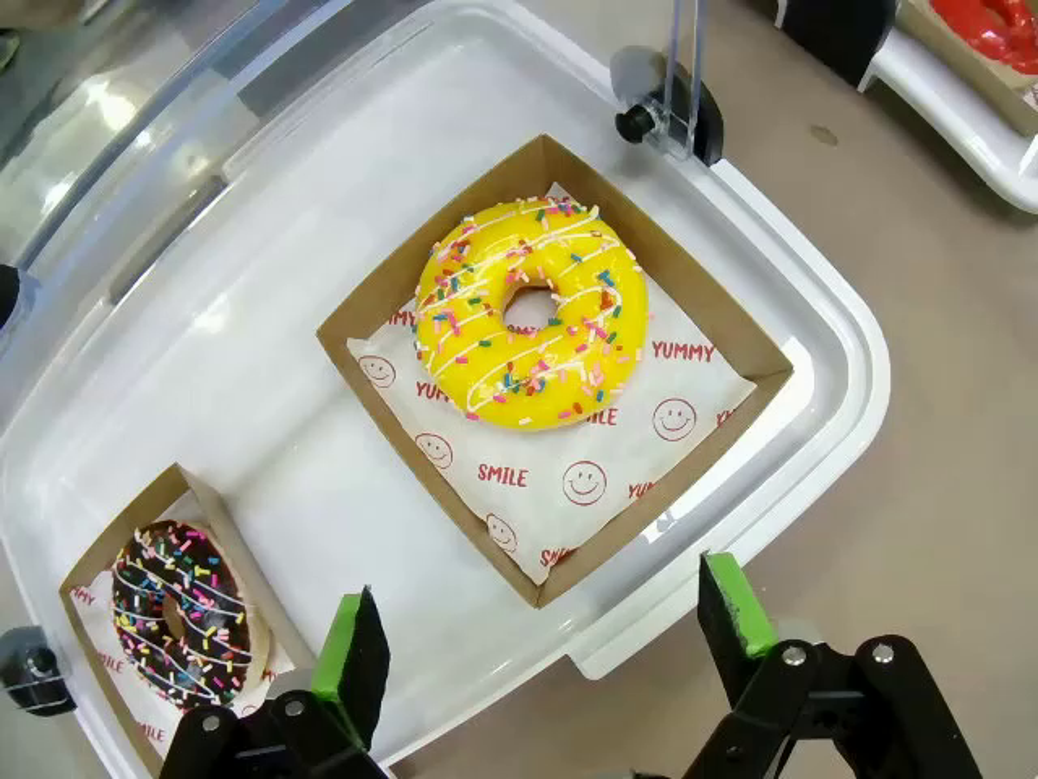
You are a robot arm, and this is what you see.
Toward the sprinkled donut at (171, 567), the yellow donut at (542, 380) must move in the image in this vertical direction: down.
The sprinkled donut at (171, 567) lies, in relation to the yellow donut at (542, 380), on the left side of it in the image.
